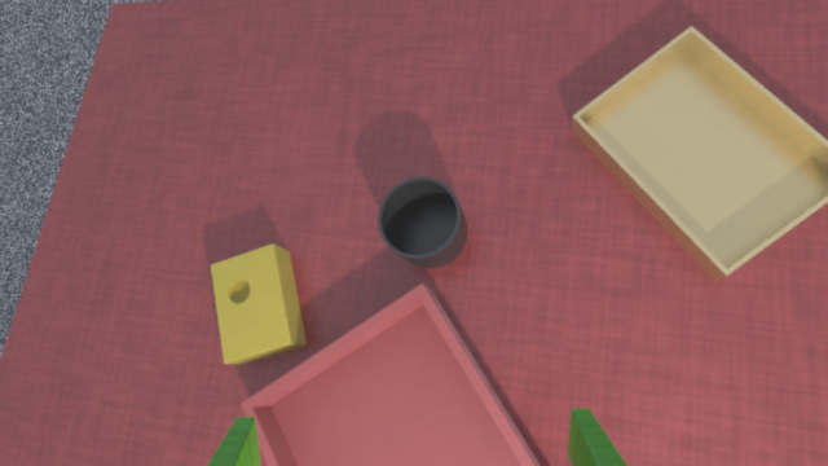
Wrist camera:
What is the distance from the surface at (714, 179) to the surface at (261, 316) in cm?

30.1 centimetres.

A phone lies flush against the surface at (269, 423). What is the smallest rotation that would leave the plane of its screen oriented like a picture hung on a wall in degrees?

0°.

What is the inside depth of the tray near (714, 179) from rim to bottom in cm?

1.8 centimetres.

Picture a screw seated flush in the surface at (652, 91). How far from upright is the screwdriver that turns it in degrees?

0°.

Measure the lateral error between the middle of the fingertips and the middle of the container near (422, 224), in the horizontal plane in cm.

11.6 centimetres.

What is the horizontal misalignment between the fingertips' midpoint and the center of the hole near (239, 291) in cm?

18.4 centimetres.

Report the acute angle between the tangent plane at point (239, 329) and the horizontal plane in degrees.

0°.

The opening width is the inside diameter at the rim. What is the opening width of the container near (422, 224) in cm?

4.8 centimetres.

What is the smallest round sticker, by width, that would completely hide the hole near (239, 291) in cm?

1.7 centimetres.

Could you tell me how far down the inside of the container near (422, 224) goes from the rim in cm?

3.7 centimetres.

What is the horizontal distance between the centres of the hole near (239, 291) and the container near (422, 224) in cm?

13.6 centimetres.

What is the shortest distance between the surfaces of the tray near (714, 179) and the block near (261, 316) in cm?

21.6 centimetres.

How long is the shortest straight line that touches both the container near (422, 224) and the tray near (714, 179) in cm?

9.1 centimetres.

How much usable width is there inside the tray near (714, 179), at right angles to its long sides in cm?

8.7 centimetres.

